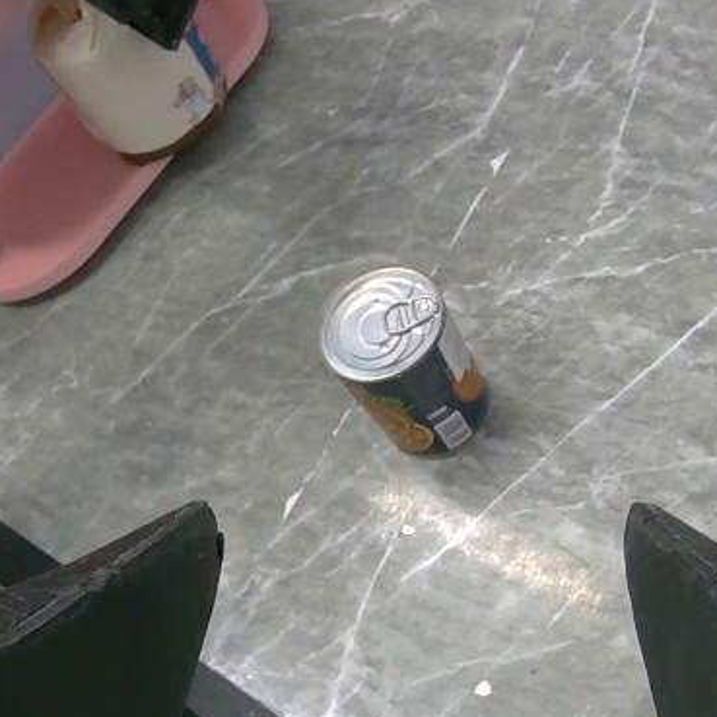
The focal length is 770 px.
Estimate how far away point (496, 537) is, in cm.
46.0
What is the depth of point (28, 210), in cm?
69.0
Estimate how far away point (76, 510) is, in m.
0.564
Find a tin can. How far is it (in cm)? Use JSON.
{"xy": [389, 339], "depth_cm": 41.2}
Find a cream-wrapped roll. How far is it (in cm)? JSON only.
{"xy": [144, 100], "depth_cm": 62.8}
